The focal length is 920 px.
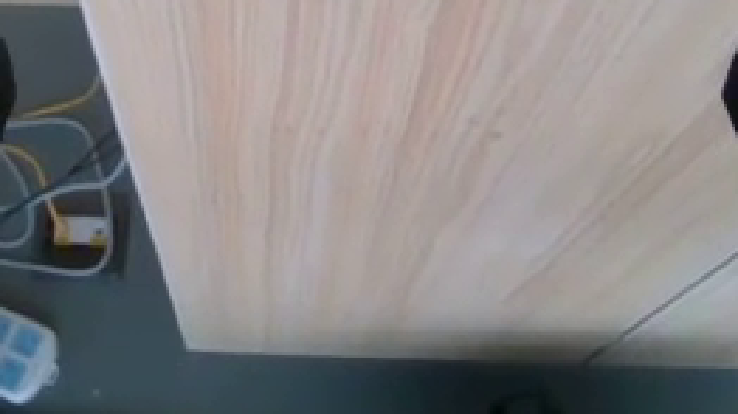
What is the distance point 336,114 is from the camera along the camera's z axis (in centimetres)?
49.9

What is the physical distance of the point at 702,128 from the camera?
20.88 inches

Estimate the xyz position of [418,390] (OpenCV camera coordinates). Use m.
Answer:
(0.051, 0.189, 1.015)

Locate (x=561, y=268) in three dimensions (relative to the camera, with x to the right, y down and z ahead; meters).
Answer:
(0.149, 0.046, 0.744)

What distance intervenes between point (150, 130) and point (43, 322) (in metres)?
0.556

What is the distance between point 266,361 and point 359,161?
0.499m

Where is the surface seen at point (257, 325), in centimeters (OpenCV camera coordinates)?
(-10.2, 10.7, 87.2)

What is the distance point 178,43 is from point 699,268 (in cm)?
48.1

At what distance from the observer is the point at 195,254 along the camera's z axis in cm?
69.9

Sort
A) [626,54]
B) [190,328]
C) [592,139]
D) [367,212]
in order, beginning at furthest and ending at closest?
1. [190,328]
2. [367,212]
3. [592,139]
4. [626,54]

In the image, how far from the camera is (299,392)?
100.0 cm

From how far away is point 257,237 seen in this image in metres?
0.670

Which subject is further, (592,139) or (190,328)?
(190,328)

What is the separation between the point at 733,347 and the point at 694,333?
0.227ft

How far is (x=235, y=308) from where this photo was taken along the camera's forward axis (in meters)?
0.824

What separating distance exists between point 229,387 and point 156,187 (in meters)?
0.456

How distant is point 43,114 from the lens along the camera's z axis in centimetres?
105.8

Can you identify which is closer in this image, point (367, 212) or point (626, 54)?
point (626, 54)

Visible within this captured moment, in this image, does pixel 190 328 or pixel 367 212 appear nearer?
pixel 367 212

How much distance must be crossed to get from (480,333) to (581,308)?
114mm

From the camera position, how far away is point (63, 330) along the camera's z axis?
3.258 ft

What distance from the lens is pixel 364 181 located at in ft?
1.918

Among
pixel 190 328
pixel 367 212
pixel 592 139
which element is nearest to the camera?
pixel 592 139
